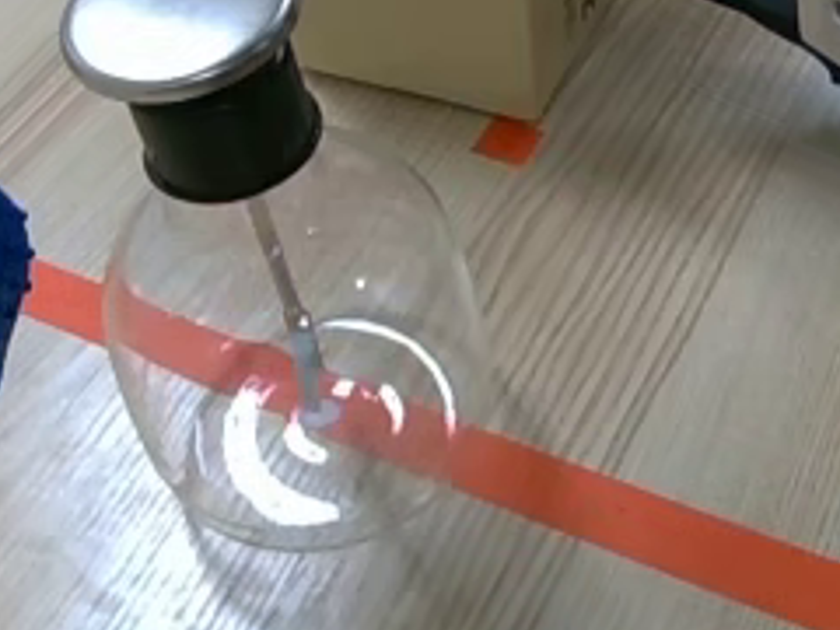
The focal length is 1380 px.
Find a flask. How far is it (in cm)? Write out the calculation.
Pixel: (292, 327)
Endpoints: (105, 290), (421, 185)
Span in the image = √((421 − 105)² + (290 − 185)²) = 333 px
Actual span ≈ 7.7 cm
Distance = focal length × actual span ÷ span in the image = 1380 × 7.7 ÷ 333 = 31.9 cm
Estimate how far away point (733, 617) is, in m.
0.329
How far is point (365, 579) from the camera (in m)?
0.348
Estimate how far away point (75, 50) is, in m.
0.273
